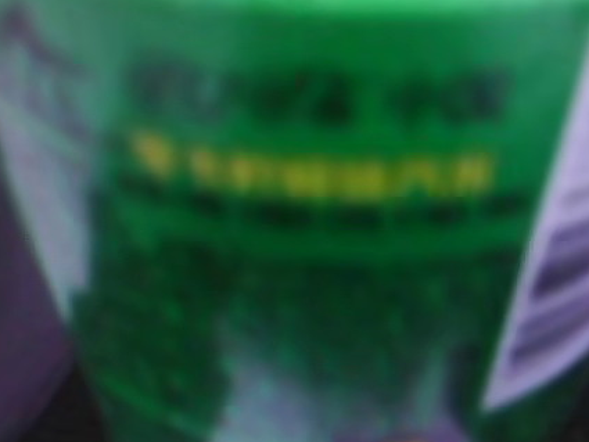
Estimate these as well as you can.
Looking at this photo, what's the depth of the spot at pixel [78, 370]?

3.6 inches

Pick the nearer of the spot at pixel [110, 383] and the spot at pixel [14, 263].

the spot at pixel [110, 383]

depth from camera for the spot at pixel [39, 277]

7.3 inches

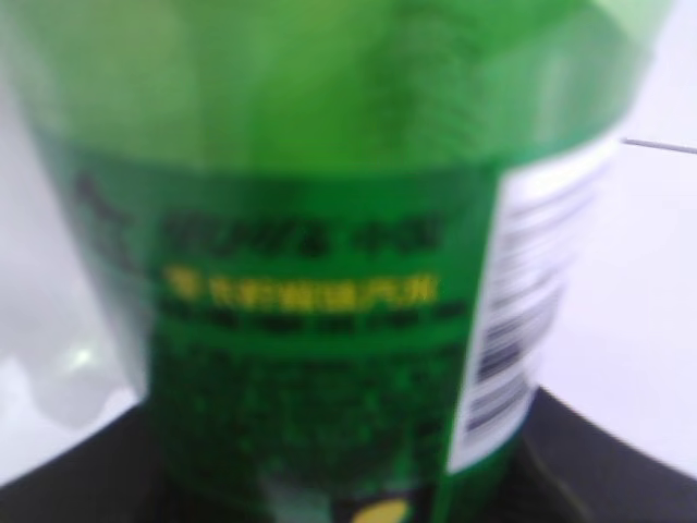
Looking at this photo, what's the depth of the spot at pixel [146, 506]?

2.2 inches

depth from camera for the spot at pixel [616, 489]

2.3 inches

